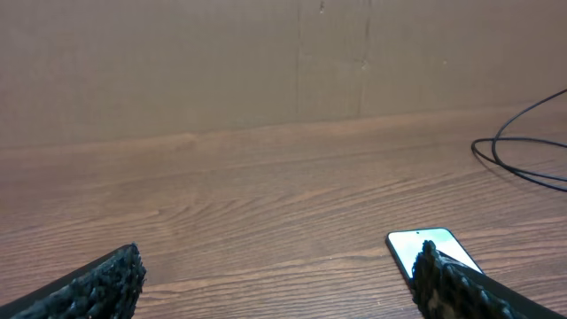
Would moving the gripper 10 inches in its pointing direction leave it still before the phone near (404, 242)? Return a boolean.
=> false
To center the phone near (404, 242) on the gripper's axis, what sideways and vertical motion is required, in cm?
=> In the end effector's frame, pointing the fingers straight at the phone near (404, 242) calls for a shift of 13.3 centimetres right and 14.9 centimetres down.
